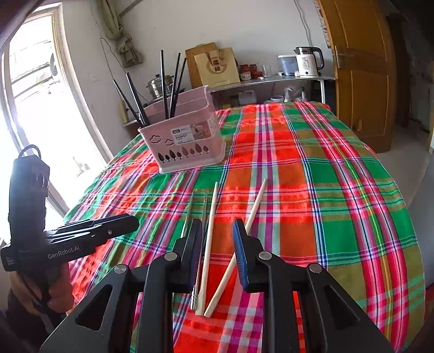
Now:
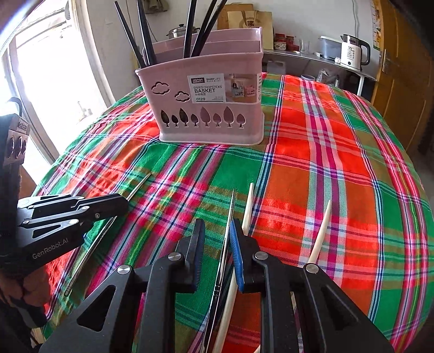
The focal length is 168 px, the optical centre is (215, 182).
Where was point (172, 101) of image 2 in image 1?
[163, 146]
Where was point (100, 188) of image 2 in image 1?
[124, 207]
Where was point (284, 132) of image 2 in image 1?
[238, 150]
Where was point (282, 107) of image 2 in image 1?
[238, 134]
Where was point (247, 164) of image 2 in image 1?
[214, 174]
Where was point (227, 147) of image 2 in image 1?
[202, 168]
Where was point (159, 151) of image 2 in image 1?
[160, 179]
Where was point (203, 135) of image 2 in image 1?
[186, 164]
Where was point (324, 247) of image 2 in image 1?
[262, 203]
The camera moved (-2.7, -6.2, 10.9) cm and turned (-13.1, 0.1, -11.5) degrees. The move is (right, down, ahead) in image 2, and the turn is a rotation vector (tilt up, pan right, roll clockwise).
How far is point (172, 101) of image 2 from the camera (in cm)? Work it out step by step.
In image 1: (163, 146)
Lens distortion: too large to triangulate
Depth ≈ 17.8 cm
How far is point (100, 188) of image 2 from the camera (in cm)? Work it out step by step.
In image 1: (124, 207)
Lens distortion: too large to triangulate
Depth ≈ 18.4 cm
